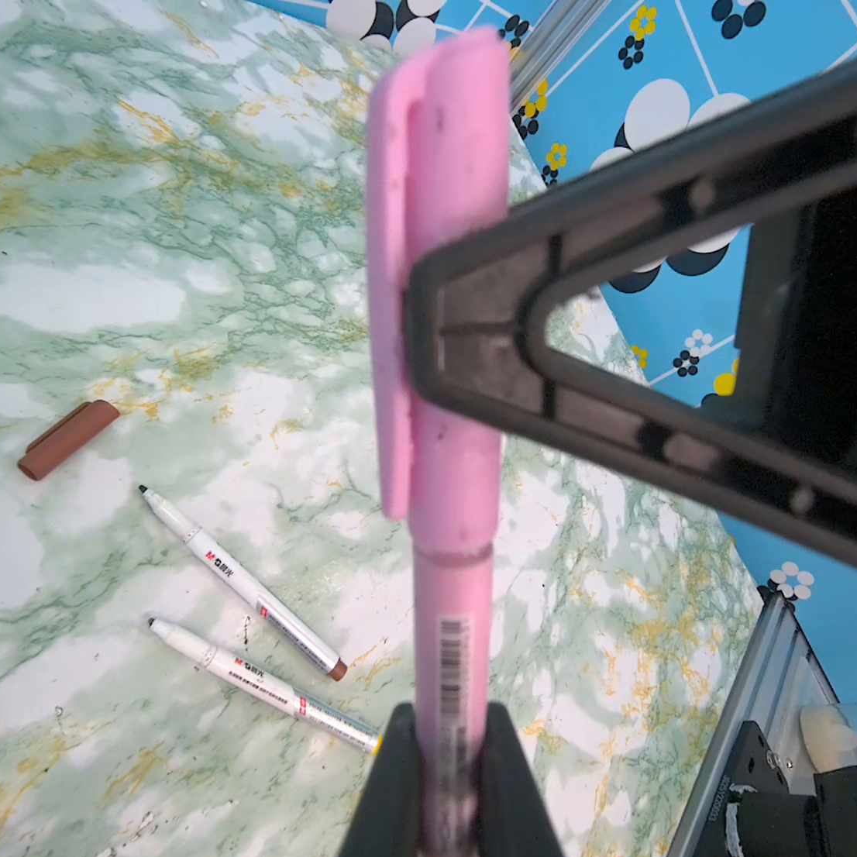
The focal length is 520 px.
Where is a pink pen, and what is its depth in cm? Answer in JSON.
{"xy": [438, 114], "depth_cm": 5.5}
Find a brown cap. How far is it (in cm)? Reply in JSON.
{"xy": [97, 414], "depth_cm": 23.8}
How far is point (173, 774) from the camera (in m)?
0.21
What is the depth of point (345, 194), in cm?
41.7
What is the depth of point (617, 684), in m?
0.41
